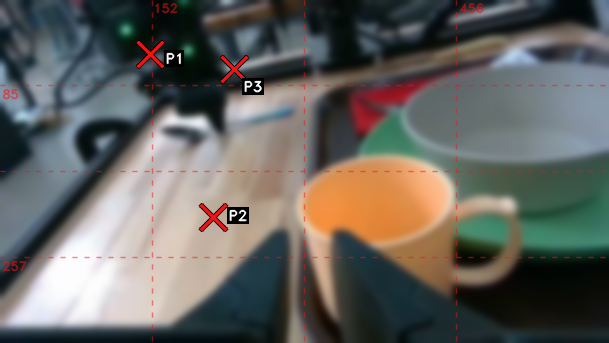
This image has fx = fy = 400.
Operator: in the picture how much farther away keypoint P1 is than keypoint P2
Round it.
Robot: 7 cm.
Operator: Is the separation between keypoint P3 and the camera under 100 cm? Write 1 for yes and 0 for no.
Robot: 1
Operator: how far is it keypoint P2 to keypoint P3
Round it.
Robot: 49 cm.
